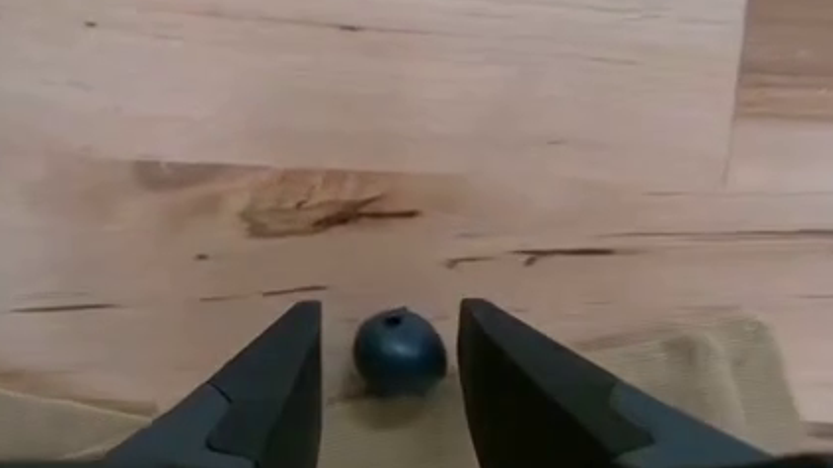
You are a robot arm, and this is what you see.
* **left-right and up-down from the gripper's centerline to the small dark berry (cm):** 0.1 to the left and 0.3 down
